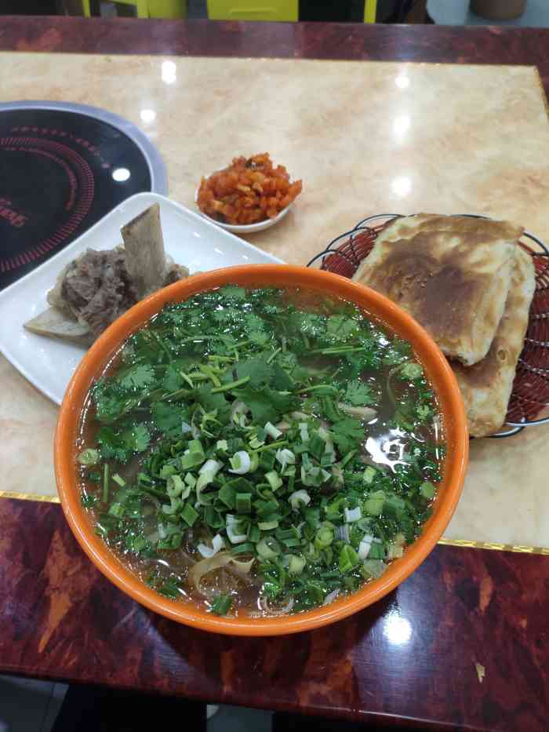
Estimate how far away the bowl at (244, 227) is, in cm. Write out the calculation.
Opposite edges: (193, 197), (288, 213)
Real span ~ 8.6 cm
Span in the image = sqrt((288 - 193)**2 + (213 - 197)**2) = 96 px
Focal length ~ 530 px
Depth = focal length * real span / span in the image = 530 * 8.6 / 96 = 47.5 cm
